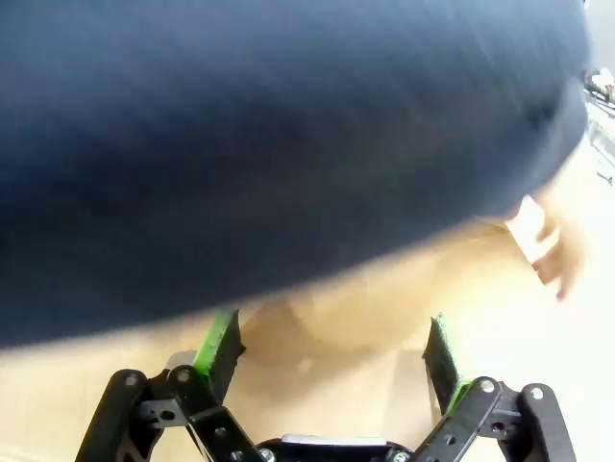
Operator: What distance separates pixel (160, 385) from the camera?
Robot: about 10.0 cm
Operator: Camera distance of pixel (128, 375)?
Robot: about 9.9 cm
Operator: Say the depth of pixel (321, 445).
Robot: about 8.0 cm
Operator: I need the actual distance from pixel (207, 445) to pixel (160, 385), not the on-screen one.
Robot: about 3.4 cm
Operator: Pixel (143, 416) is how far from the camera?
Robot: about 9.1 cm
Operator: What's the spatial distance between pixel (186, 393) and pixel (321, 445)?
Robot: about 4.3 cm
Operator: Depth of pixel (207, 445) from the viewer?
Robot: about 7.5 cm
